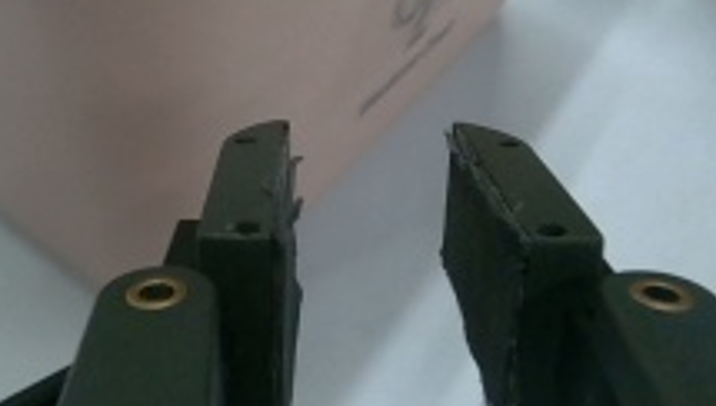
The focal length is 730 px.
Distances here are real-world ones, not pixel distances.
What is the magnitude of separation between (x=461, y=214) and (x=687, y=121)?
21.0 cm

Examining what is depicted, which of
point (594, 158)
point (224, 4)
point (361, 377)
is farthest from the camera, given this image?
point (594, 158)

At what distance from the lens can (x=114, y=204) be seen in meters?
0.154

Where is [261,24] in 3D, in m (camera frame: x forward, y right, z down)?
(0.136, -0.018, -0.034)

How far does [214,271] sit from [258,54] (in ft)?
0.237

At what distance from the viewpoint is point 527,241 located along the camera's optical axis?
80mm

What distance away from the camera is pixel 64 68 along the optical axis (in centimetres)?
12.4

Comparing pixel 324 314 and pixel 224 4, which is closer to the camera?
pixel 224 4

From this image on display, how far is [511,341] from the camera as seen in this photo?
0.083 m

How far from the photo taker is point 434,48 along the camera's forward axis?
0.793ft

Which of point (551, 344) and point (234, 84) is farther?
point (234, 84)

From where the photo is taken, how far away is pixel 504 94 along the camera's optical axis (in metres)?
0.273

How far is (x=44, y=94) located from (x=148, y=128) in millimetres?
21

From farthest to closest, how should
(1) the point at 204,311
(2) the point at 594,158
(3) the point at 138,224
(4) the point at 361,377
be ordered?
(2) the point at 594,158, (4) the point at 361,377, (3) the point at 138,224, (1) the point at 204,311

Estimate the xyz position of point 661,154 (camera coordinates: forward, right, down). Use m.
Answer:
(0.266, 0.109, -0.017)

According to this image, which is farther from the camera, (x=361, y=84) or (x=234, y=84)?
(x=361, y=84)

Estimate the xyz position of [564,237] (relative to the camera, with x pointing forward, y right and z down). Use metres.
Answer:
(0.080, 0.022, 0.004)

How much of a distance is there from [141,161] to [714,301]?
0.347 ft

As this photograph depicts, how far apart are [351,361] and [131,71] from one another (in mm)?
106

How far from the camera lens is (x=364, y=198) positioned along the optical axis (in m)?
0.232

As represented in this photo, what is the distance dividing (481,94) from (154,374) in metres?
0.225

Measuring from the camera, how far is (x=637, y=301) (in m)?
0.075

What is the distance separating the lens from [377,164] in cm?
24.2
